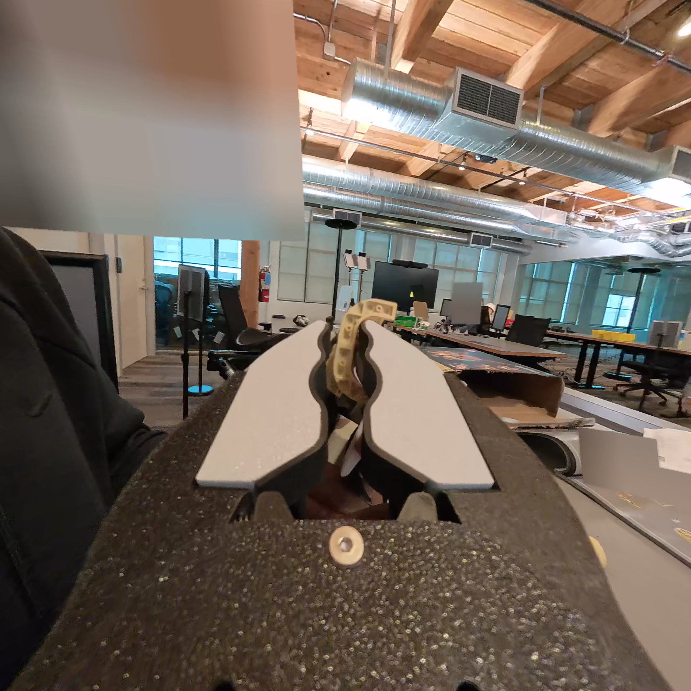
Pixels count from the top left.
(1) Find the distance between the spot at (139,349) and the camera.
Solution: 144.8in or so.
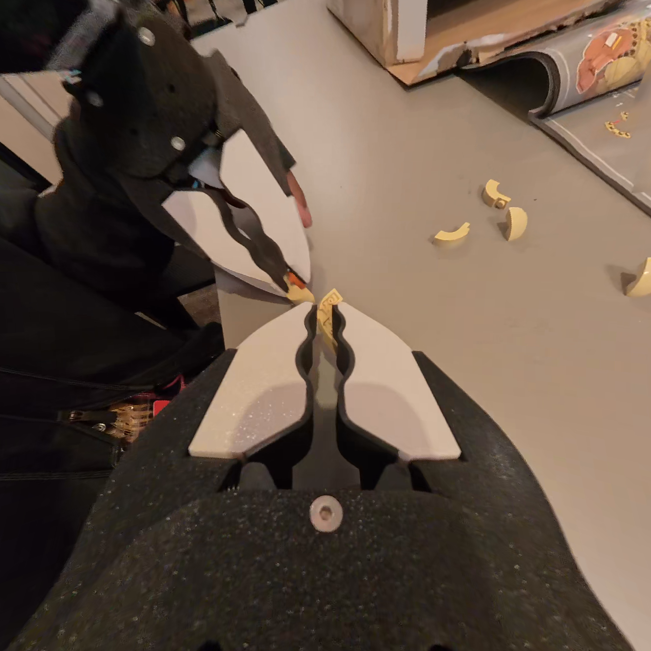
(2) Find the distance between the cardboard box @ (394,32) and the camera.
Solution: 11.9in or so.
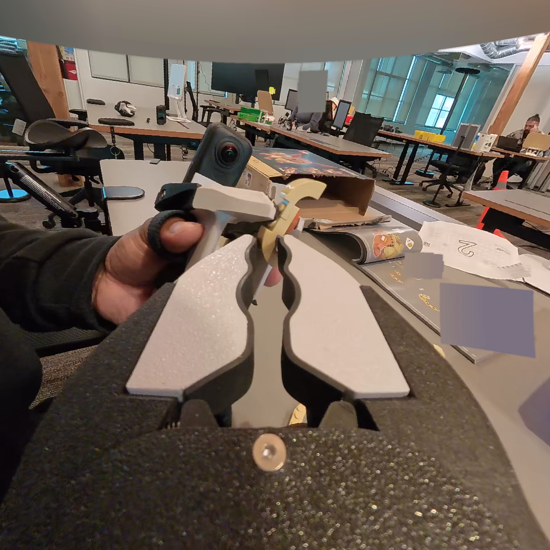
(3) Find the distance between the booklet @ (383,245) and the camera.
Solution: 16.4in or so.
